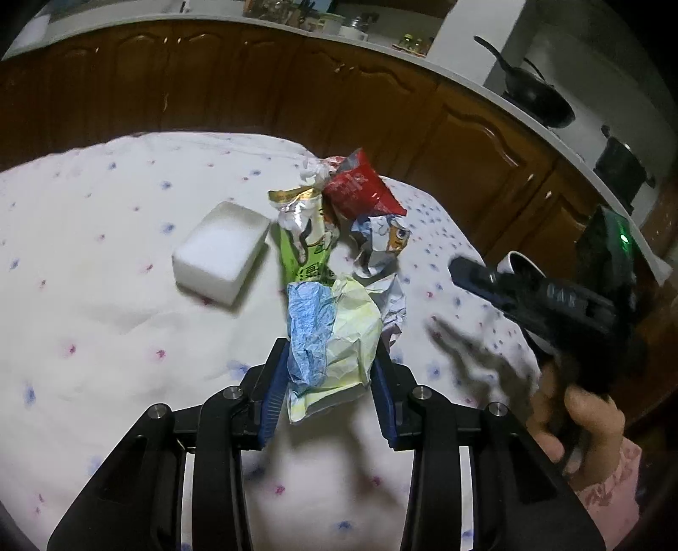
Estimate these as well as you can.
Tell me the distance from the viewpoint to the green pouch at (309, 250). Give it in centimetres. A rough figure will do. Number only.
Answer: 20
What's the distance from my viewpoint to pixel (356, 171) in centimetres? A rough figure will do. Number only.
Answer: 23
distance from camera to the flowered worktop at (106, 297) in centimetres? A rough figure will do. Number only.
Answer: 14
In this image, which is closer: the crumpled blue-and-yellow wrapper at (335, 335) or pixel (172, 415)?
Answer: pixel (172, 415)
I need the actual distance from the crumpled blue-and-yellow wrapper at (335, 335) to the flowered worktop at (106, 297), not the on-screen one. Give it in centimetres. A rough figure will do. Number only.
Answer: 17
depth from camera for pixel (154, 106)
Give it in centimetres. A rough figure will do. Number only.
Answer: 88
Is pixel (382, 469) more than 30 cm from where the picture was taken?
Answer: No.
